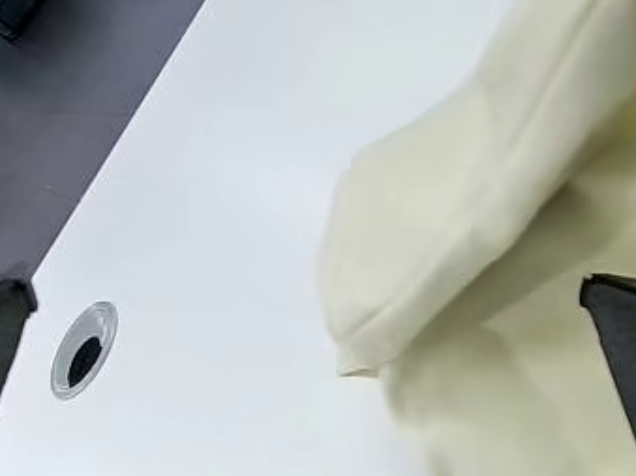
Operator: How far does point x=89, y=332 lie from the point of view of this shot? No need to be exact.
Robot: Around 43 cm.
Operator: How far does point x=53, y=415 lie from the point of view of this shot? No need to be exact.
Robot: Around 39 cm.
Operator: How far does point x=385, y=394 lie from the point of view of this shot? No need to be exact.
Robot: Around 20 cm.
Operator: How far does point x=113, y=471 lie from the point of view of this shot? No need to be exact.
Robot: Around 31 cm.
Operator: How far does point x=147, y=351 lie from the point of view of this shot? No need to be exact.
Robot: Around 35 cm.
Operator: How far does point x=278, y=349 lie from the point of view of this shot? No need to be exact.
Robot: Around 26 cm.
